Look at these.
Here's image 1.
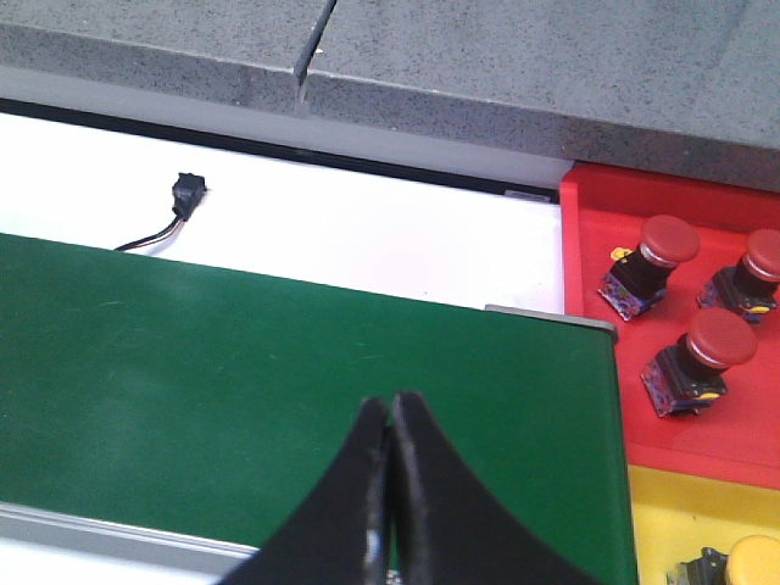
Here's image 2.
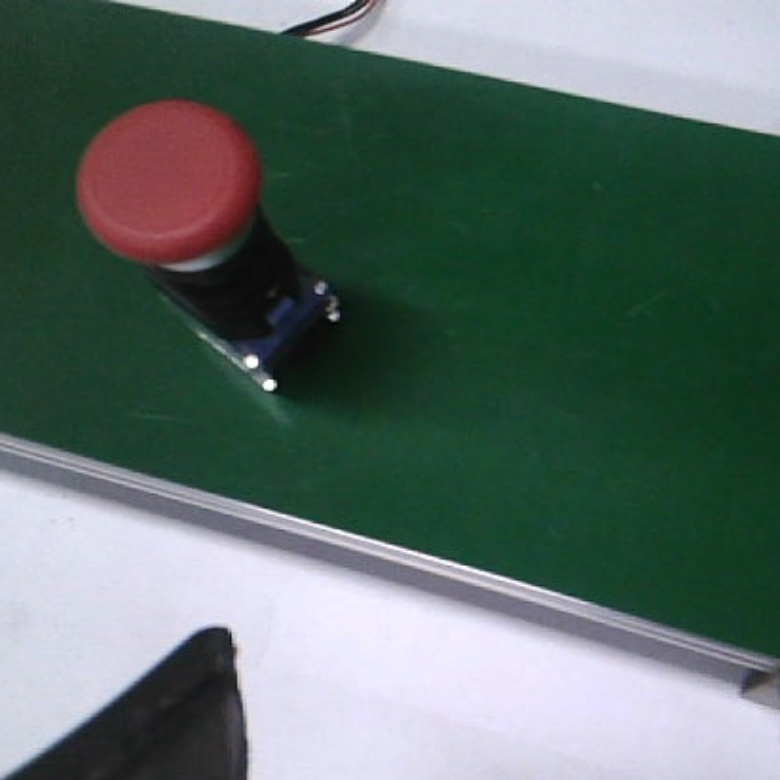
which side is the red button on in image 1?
right
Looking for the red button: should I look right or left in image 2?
left
